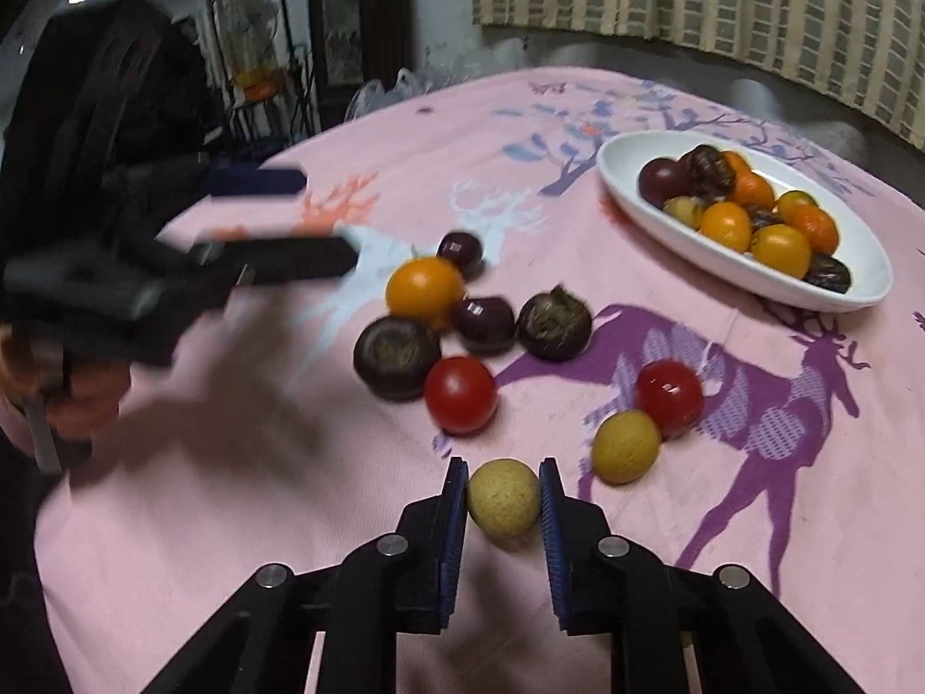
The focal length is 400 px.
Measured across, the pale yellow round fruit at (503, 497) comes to 0.022 meters.
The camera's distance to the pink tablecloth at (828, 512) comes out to 0.125 meters.
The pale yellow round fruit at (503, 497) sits 0.104 meters from the camera.
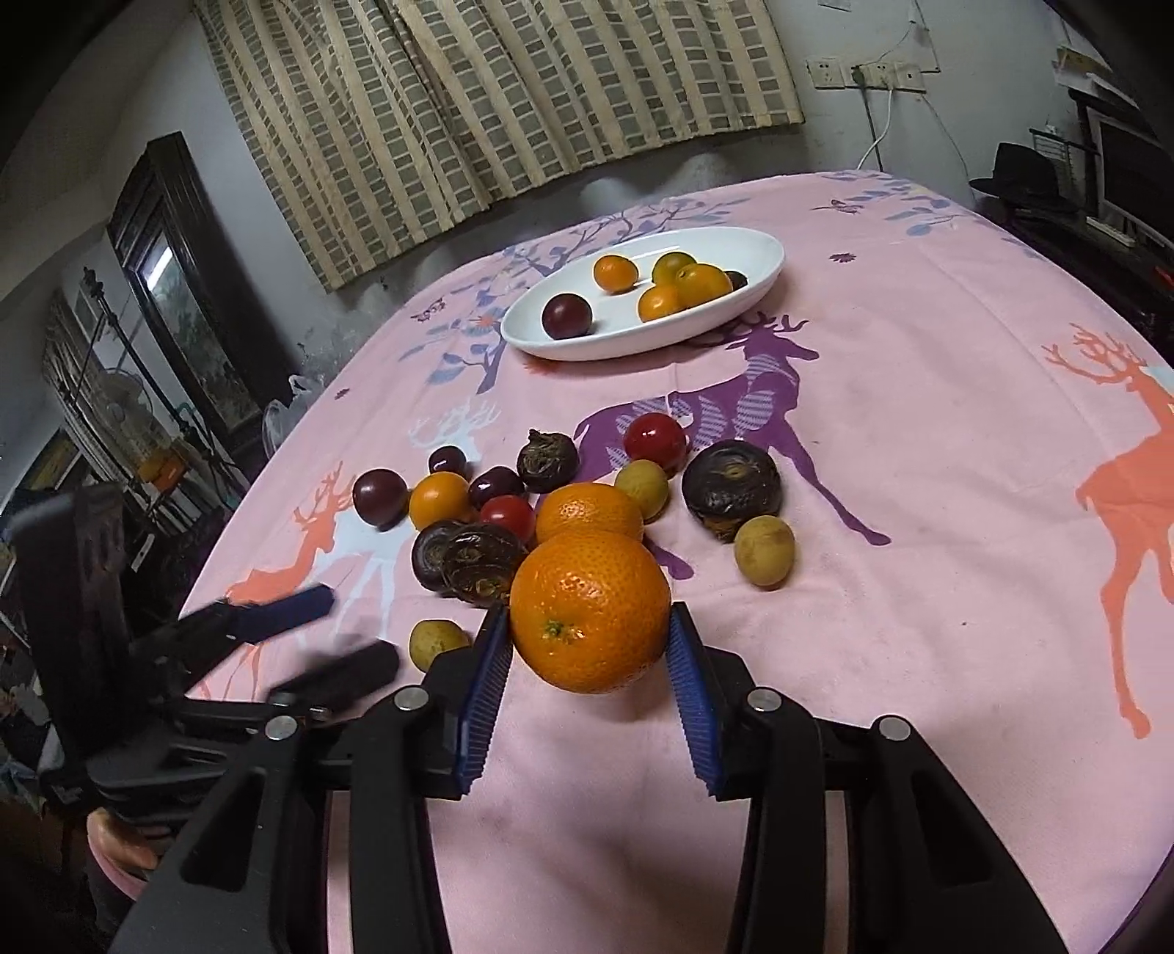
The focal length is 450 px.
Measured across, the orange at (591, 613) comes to 0.042 meters.
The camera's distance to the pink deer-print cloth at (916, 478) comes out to 0.161 meters.
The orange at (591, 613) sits 0.104 meters from the camera.
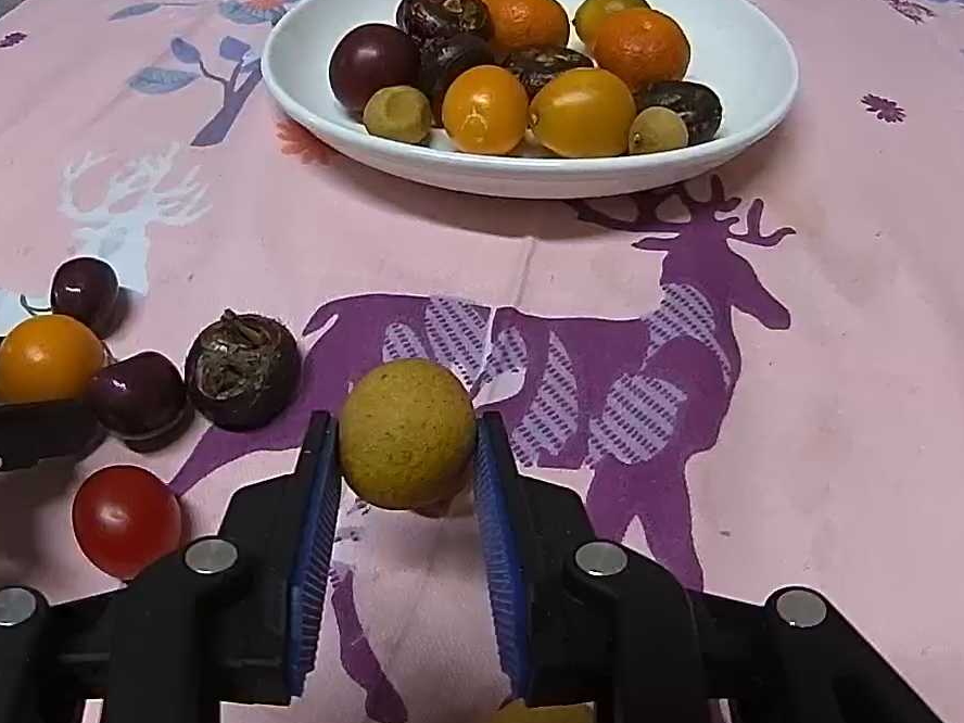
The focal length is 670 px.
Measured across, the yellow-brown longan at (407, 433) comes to 0.024 meters.
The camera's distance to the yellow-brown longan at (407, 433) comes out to 0.108 meters.
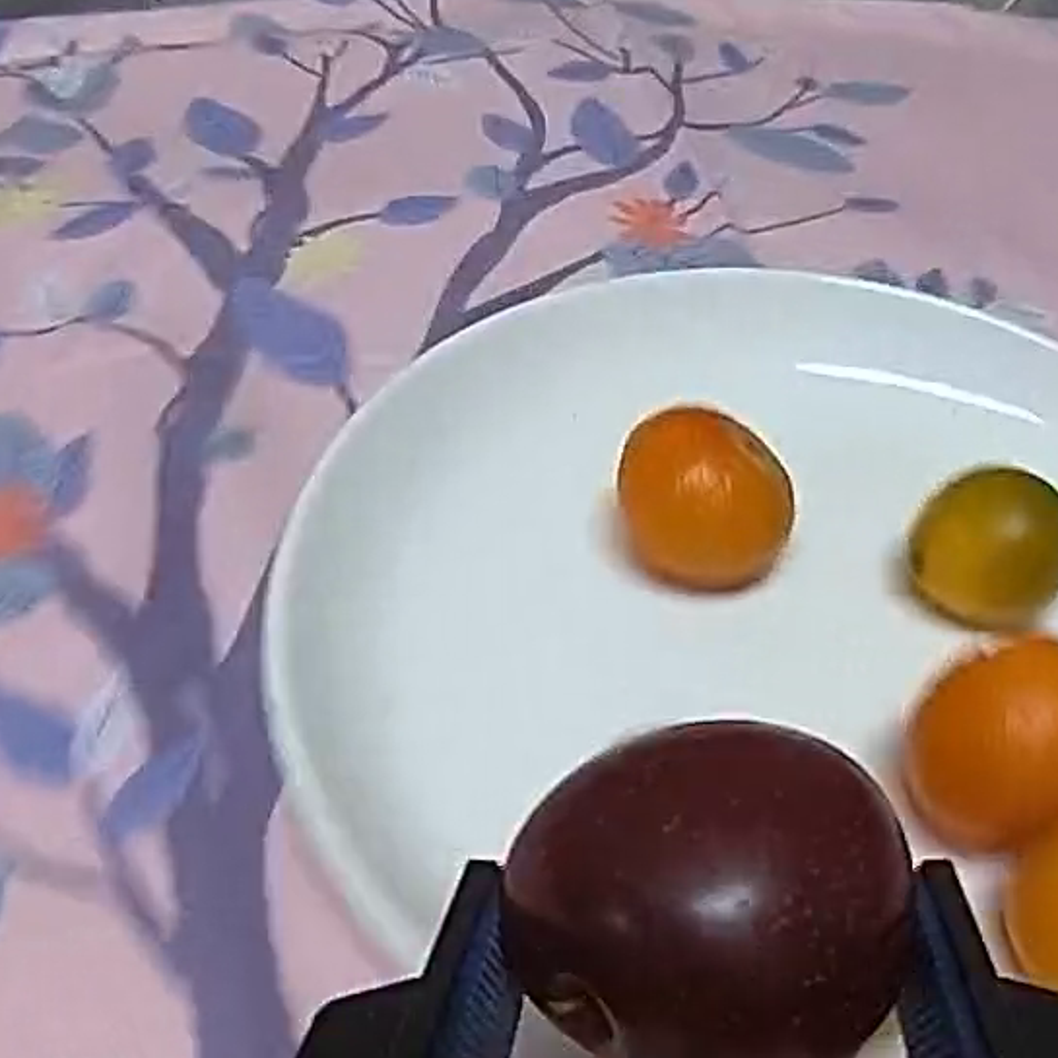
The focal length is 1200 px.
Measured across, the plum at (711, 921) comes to 0.037 meters.
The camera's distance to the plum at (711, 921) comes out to 0.097 meters.
